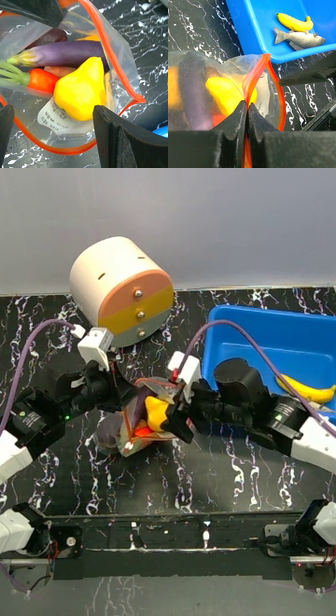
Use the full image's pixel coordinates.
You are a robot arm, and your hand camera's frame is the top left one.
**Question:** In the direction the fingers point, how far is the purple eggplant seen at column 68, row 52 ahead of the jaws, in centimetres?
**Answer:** About 11.8 cm.

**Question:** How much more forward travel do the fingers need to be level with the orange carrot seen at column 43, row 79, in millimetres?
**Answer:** 90 mm.

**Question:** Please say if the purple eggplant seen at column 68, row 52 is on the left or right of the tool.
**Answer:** From what I can see, right.

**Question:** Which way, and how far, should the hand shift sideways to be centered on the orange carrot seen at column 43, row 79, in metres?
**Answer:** Probably 0.018 m left.

